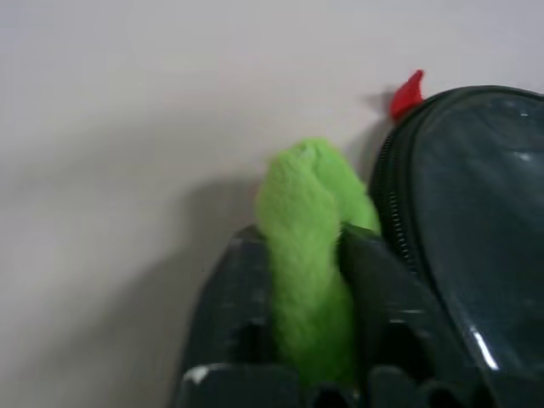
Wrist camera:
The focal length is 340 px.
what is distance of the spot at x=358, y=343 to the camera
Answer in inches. Looking through the camera, the spot at x=358, y=343 is about 2.7 in away.
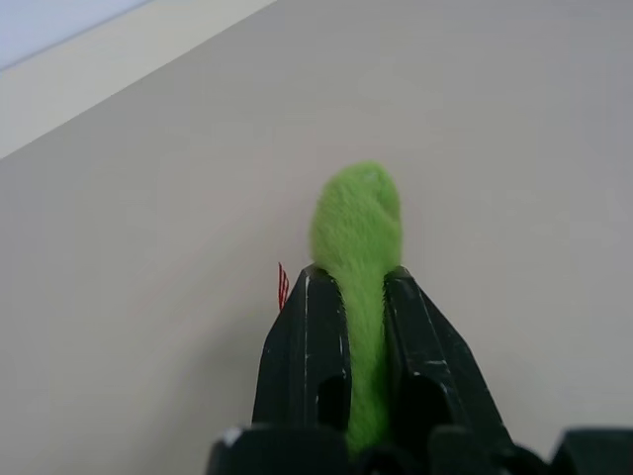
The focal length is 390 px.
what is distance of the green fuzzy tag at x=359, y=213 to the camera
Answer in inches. Looking through the camera, the green fuzzy tag at x=359, y=213 is about 3.4 in away.
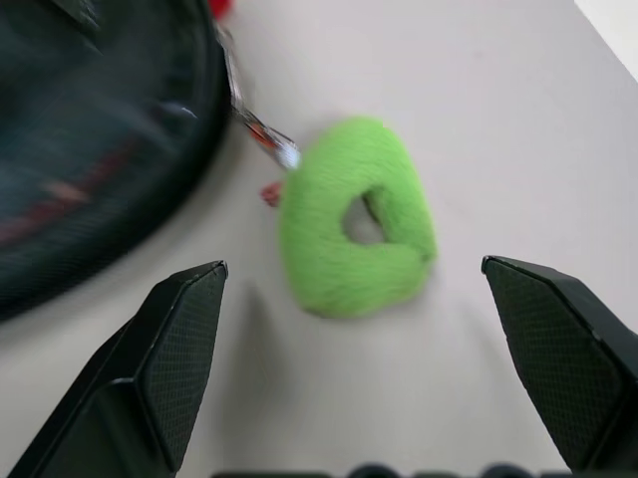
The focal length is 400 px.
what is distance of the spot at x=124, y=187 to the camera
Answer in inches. Looking through the camera, the spot at x=124, y=187 is about 4.4 in away.
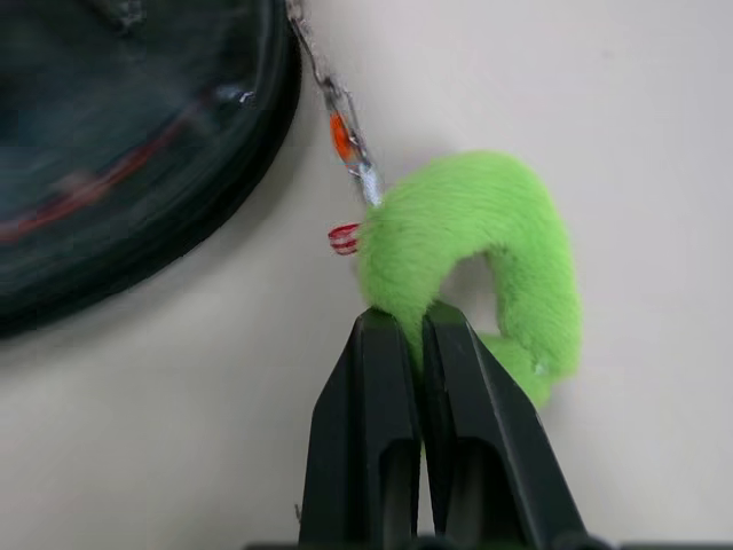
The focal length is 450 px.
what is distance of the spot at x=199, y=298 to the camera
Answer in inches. Looking through the camera, the spot at x=199, y=298 is about 4.6 in away.
